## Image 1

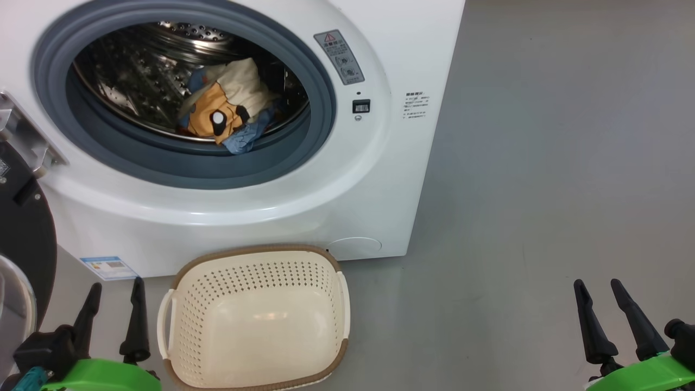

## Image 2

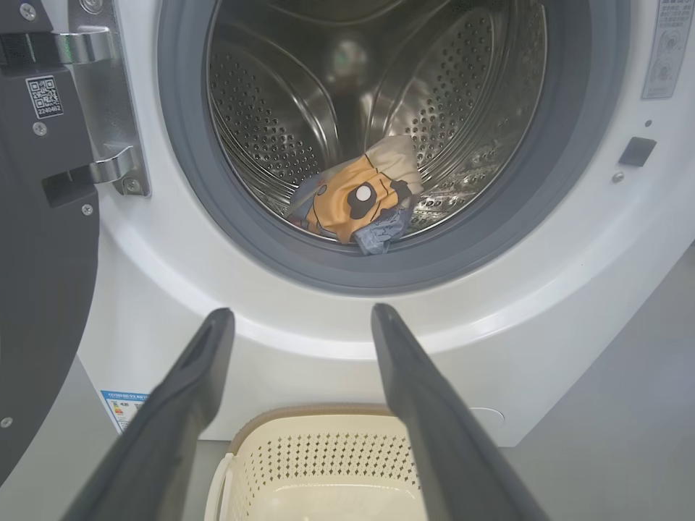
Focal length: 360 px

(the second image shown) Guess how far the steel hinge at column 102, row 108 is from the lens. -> 21 cm
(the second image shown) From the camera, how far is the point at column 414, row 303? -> 35 cm
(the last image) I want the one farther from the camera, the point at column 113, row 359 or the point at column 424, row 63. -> The point at column 424, row 63
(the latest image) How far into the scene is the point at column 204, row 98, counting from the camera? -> 23 cm
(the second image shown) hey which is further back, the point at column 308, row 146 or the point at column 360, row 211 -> The point at column 308, row 146
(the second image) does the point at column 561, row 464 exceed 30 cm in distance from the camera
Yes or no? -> Yes
